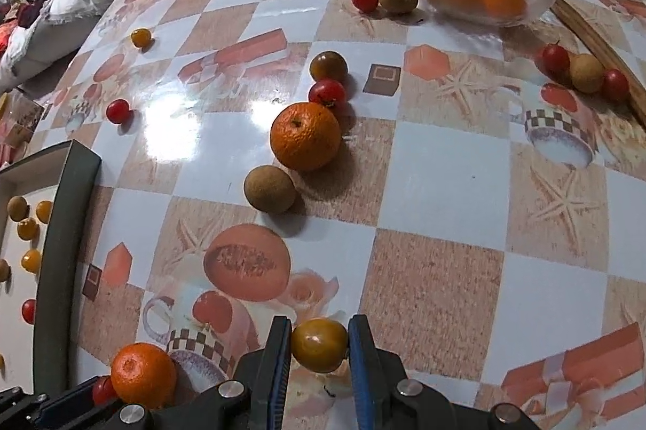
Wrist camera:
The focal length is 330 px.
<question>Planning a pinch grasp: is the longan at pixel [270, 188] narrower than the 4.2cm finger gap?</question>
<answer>yes</answer>
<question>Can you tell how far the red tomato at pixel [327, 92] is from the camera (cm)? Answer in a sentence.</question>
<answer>The camera sees the red tomato at pixel [327, 92] at a depth of 16.5cm.</answer>
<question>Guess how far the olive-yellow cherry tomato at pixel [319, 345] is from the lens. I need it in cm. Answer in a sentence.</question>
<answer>In camera coordinates, the olive-yellow cherry tomato at pixel [319, 345] has a depth of 10.9cm.</answer>
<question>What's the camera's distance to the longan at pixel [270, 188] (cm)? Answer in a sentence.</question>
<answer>Along the camera's viewing axis, the longan at pixel [270, 188] is 15.7cm out.</answer>
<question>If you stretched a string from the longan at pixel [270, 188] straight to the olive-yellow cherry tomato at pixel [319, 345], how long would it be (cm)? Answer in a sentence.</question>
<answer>The segment joining the longan at pixel [270, 188] and the olive-yellow cherry tomato at pixel [319, 345] has a length of 8.1cm.</answer>
